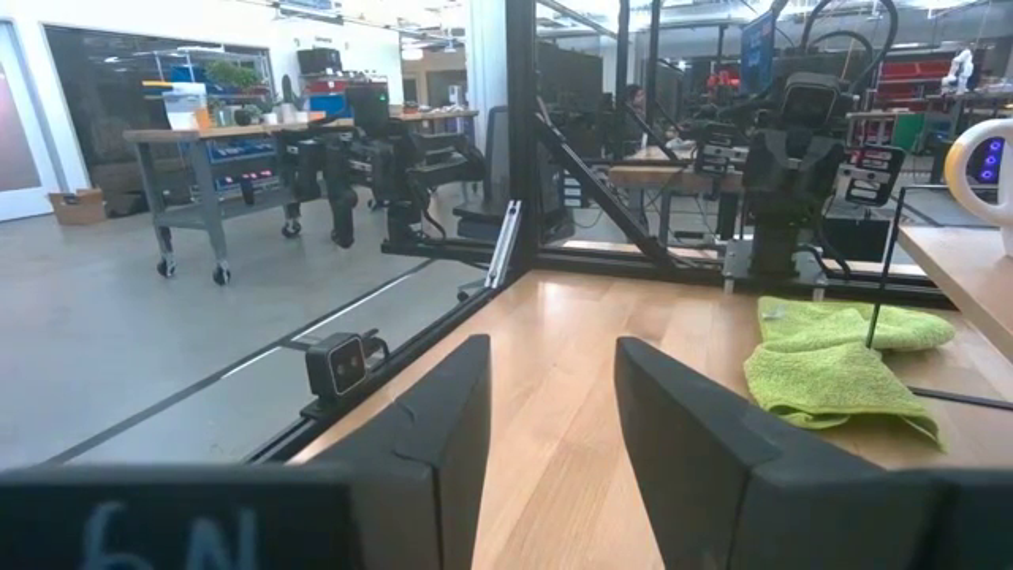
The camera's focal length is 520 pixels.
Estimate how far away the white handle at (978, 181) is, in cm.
32.2
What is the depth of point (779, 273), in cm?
71.3
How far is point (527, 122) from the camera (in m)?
0.80
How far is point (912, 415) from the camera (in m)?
0.40
